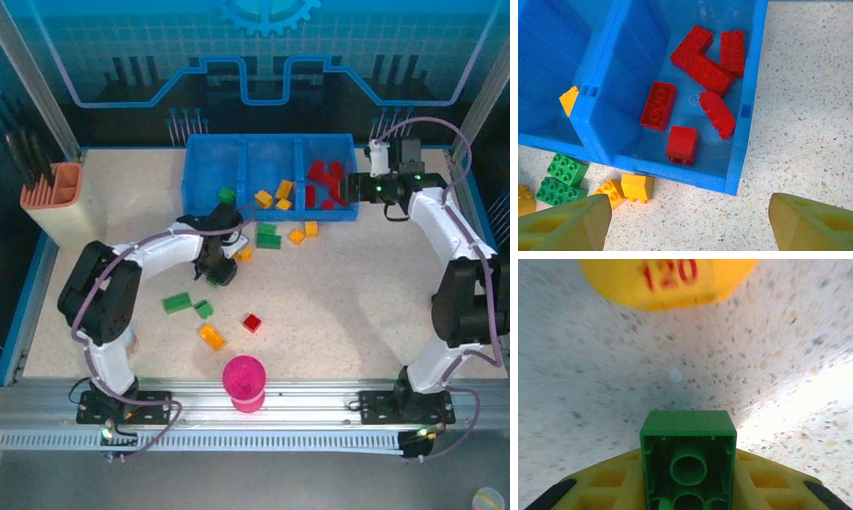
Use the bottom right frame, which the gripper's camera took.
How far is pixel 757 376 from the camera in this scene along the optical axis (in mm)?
106

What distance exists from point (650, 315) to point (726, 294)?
0.125 feet

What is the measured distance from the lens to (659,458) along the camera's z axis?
85 millimetres

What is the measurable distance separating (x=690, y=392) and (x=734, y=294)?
53 mm

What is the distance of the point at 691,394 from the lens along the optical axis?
0.365 ft

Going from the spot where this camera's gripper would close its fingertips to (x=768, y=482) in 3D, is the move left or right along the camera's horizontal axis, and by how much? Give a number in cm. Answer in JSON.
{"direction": "right", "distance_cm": 2.8}

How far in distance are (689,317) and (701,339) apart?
0.040 feet

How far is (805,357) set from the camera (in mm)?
102

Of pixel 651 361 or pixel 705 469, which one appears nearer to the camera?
pixel 705 469

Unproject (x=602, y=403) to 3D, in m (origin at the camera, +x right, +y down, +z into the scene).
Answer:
(-0.047, 0.011, 0.116)

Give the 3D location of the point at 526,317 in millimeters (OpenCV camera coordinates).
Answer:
(-84, -35, 106)

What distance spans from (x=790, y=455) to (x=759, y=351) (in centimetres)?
6.5

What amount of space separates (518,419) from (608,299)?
10.4 centimetres

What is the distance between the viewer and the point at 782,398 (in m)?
0.109

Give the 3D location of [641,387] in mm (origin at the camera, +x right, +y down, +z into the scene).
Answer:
(-24, 2, 112)

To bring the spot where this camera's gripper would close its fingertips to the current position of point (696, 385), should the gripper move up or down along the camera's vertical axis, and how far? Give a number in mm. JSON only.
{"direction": "up", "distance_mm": 34}

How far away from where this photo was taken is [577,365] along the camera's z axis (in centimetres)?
11.1

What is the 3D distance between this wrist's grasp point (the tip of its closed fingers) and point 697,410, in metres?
0.023

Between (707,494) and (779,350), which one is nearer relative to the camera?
(707,494)

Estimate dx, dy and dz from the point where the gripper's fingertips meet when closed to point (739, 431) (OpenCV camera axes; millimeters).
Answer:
(29, -8, 22)

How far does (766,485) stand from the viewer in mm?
70

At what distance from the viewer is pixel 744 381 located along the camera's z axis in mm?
107

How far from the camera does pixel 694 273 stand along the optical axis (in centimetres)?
6.7

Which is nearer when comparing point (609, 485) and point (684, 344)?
point (609, 485)

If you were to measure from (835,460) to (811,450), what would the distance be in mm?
16
